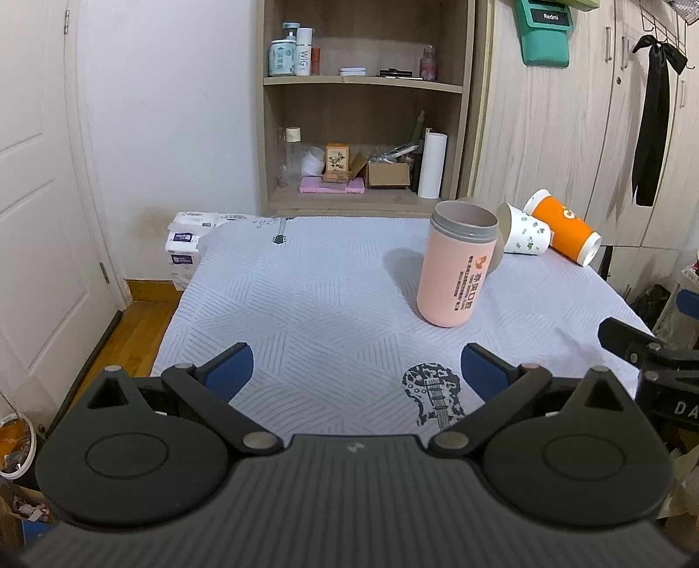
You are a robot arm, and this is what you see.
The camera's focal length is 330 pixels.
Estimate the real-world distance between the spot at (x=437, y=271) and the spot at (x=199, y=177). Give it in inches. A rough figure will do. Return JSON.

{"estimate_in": 42}

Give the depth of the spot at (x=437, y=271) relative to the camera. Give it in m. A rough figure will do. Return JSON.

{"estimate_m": 0.28}

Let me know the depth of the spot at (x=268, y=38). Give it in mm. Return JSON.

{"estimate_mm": 594}

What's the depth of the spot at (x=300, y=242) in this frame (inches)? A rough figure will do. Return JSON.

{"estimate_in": 17}

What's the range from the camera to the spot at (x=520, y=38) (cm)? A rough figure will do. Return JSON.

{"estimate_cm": 51}

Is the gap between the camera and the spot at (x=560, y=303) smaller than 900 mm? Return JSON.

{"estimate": true}

